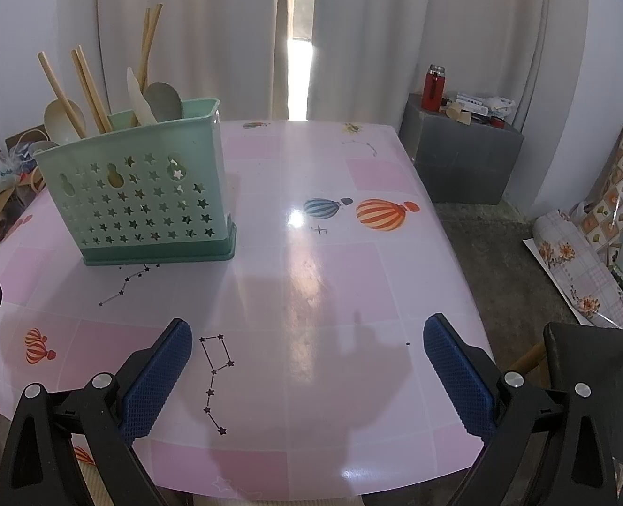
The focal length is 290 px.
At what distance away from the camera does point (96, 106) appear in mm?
190

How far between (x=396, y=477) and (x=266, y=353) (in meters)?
0.135

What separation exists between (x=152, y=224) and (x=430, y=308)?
26.6 centimetres

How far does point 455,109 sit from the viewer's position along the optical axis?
94.3cm

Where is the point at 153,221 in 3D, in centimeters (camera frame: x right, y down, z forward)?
(-14.4, -2.8, 23.4)

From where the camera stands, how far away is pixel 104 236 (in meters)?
0.235

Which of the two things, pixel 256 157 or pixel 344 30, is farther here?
pixel 344 30

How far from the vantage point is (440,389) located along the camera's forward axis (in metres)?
0.190

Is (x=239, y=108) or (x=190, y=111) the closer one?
(x=190, y=111)

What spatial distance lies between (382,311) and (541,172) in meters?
1.335

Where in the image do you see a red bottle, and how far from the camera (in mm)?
(433, 87), 905 mm

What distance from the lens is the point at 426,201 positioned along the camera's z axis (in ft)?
1.237

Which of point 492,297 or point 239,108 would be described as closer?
point 492,297

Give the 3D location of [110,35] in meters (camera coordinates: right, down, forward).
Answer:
(-0.871, -0.931, 0.744)

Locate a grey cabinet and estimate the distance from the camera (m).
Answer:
[463, 161], 1.042 m

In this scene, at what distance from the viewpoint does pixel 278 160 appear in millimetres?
425

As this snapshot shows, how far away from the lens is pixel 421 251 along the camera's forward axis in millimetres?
298

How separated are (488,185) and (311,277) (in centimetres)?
123.9

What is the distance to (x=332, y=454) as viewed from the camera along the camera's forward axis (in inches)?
6.20
